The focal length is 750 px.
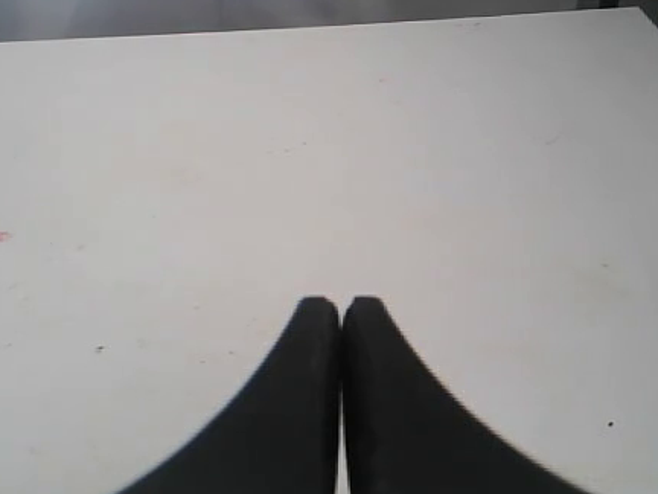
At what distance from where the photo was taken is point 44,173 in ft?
1.644

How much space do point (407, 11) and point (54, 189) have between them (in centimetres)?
49.0

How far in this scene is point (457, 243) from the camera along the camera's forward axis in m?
0.422

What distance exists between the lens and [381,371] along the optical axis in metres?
0.092

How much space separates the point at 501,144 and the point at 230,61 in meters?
0.251

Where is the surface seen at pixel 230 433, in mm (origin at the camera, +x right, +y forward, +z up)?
(-10, 78, -19)

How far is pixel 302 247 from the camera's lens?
0.426 m

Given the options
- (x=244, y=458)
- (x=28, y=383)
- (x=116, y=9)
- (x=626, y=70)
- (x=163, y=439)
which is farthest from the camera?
(x=116, y=9)

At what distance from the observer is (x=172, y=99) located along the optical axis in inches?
22.67

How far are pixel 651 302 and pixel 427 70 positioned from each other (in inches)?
11.29

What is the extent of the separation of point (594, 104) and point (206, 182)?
28.3 cm

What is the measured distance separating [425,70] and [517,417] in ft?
1.121

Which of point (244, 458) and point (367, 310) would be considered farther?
point (367, 310)

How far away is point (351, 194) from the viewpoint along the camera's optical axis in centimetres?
46.6

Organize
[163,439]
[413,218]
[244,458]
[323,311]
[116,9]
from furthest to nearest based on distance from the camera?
[116,9] → [413,218] → [163,439] → [323,311] → [244,458]

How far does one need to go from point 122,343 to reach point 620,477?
0.756 ft

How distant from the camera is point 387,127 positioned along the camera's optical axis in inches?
20.75

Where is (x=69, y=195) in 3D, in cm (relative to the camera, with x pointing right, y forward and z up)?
(-16.5, 47.9, 3.3)

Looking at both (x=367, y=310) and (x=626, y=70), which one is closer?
(x=367, y=310)

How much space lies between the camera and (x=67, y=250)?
0.434m

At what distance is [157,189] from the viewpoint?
479 mm

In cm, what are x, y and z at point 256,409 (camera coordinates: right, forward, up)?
(-0.8, 8.4, -1.8)
